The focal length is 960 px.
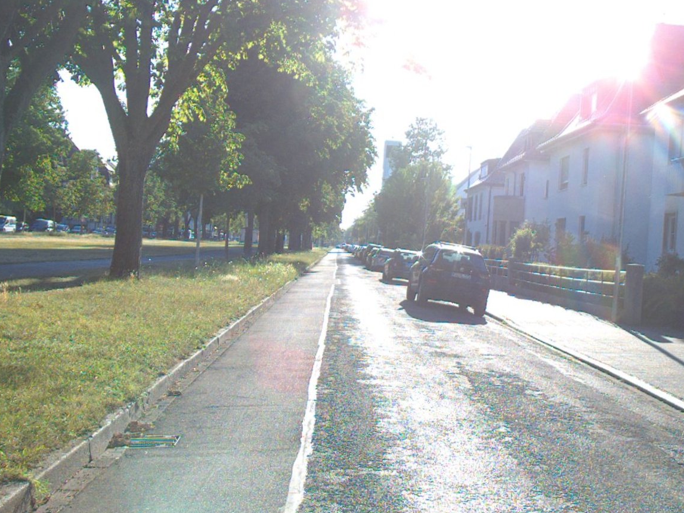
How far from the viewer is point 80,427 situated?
7.36 m

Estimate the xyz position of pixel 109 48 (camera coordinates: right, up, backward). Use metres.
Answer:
(-5.39, 4.60, -22.32)

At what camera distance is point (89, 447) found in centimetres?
716

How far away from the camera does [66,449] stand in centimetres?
686

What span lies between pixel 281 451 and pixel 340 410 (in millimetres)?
1924

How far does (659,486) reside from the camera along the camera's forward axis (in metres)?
6.80

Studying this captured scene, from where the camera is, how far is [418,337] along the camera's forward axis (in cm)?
1721

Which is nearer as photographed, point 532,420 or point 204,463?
point 204,463

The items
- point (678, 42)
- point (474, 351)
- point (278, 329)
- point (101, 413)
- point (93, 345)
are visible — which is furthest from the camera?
point (678, 42)

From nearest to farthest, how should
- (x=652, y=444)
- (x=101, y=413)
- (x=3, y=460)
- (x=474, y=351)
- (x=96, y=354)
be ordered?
(x=3, y=460) → (x=101, y=413) → (x=652, y=444) → (x=96, y=354) → (x=474, y=351)

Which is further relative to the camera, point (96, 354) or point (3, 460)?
point (96, 354)

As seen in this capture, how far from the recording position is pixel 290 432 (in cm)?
833

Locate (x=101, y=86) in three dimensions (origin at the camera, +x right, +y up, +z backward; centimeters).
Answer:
(-555, 372, -2221)

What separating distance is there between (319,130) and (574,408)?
145 feet

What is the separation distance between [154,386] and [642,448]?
15.3 ft

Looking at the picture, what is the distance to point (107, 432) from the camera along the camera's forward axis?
767 centimetres

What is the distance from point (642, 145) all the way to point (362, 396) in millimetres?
36897

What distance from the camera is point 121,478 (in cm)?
677

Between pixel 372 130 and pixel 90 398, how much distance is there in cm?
6514

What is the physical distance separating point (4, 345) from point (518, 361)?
7170 millimetres

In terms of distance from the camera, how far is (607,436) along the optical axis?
28.7ft

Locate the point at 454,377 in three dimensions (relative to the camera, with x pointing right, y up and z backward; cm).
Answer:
(141, -143, -1202)

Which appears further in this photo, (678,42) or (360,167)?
(360,167)
